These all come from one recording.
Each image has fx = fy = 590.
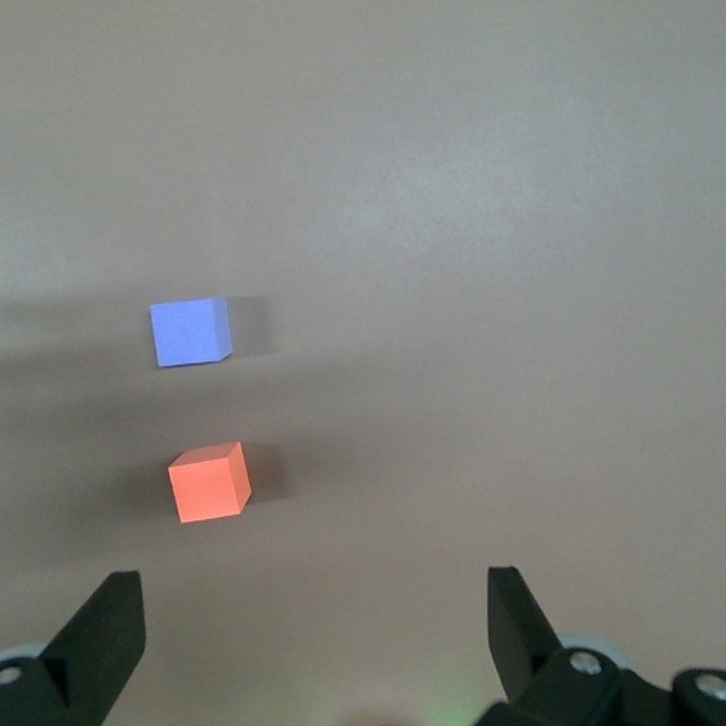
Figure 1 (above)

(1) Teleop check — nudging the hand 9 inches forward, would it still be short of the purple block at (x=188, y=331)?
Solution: Yep.
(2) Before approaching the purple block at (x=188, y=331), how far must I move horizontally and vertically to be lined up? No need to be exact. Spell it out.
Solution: Left six inches, then up two inches.
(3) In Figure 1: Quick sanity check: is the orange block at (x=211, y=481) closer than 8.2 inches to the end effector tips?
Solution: Nope.
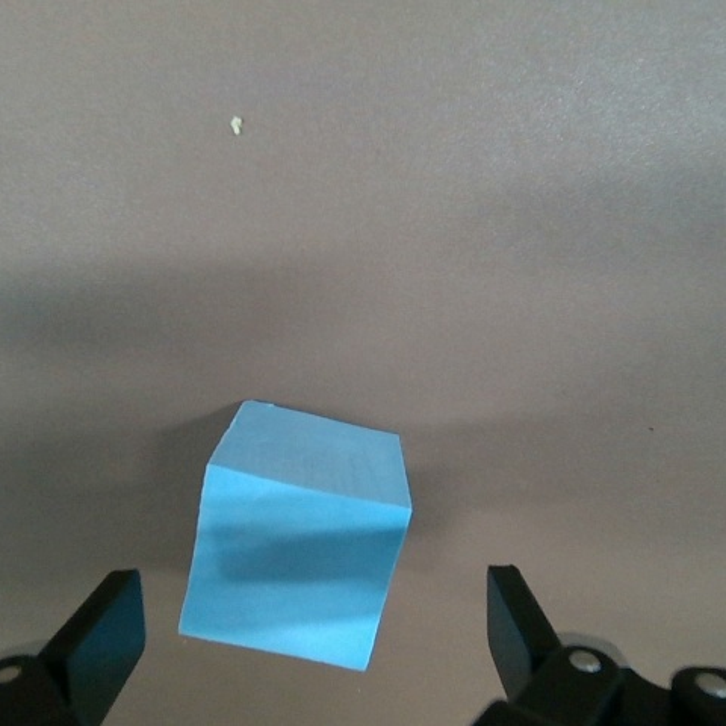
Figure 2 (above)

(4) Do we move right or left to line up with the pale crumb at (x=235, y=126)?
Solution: Left.
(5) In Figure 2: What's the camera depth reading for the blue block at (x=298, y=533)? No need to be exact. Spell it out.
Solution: Seven inches.
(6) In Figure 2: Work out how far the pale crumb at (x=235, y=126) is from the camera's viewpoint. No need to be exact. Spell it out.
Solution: Eight inches.
